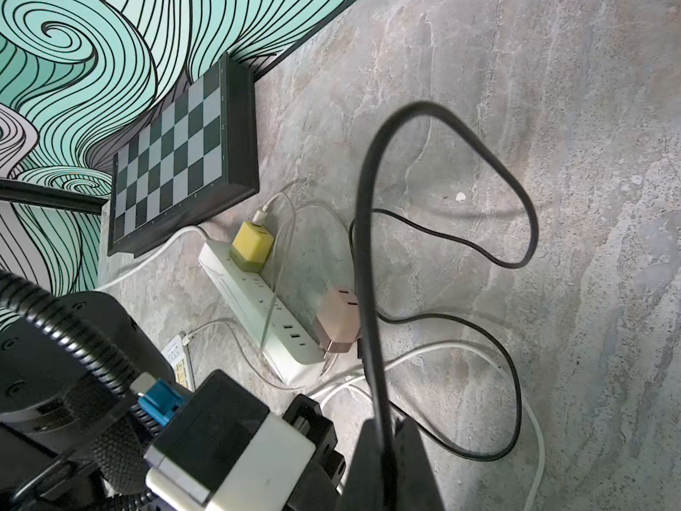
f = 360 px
Operator: Which is nearest the camera out of the spot at pixel (x=664, y=319) and the yellow charger seen at (x=252, y=245)? Answer in a sentence.
Robot: The spot at pixel (x=664, y=319) is nearer the lens.
Operator: Are the camera and the white power strip seen at (x=262, y=299) separated by more than 10 in?
Robot: Yes.
Operator: What's the range from the camera to the spot at pixel (x=428, y=203), in inches? Tell me briefly.
Robot: 12 in from the camera.
Operator: Say the depth of the spot at pixel (x=191, y=129). I need it in inches. Answer in a sentence.
Robot: The camera is 21 in from the spot at pixel (x=191, y=129).
Operator: Would you say the spot at pixel (x=515, y=38) or the spot at pixel (x=155, y=268) is farther from the camera? Answer in a sentence.
Robot: The farther one is the spot at pixel (x=155, y=268).
Operator: What's the camera depth reading for the spot at pixel (x=404, y=1), in inches? Answer in a sentence.
Robot: Its depth is about 13 in.
Operator: Where along the depth axis is the spot at pixel (x=670, y=2), counting from the camera, in inches? Tell me briefly.
Robot: Close to 8 in.
Operator: I'd like to know the distance between the yellow charger seen at (x=252, y=245) and the spot at pixel (x=670, y=2). I need it in inches. Tell me briefly.
Robot: roughly 16 in
